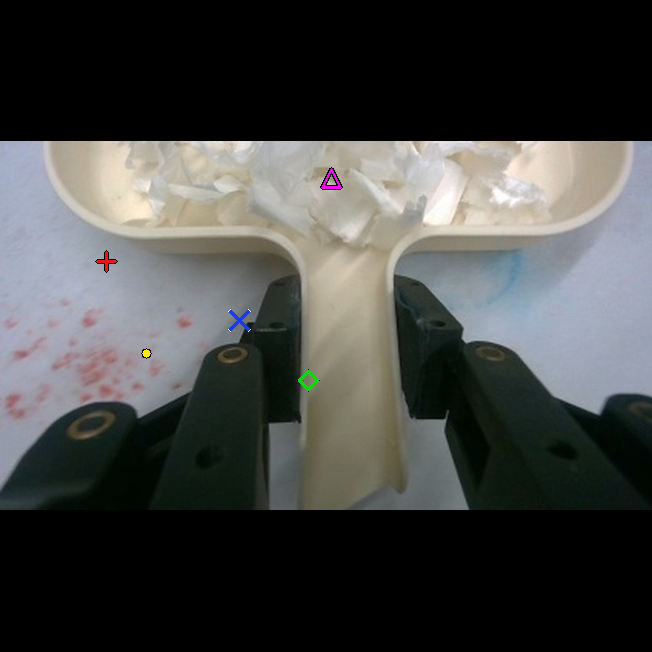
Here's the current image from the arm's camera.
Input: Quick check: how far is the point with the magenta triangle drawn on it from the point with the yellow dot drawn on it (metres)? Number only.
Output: 0.083
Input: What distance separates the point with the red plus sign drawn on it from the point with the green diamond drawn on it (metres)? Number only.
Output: 0.084
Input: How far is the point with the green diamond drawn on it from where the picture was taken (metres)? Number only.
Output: 0.094
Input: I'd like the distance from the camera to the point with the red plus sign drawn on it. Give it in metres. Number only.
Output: 0.116
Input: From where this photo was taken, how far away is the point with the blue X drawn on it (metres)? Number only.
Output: 0.115
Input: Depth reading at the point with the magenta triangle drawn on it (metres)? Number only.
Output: 0.098
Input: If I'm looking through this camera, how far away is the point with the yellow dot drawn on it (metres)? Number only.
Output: 0.113
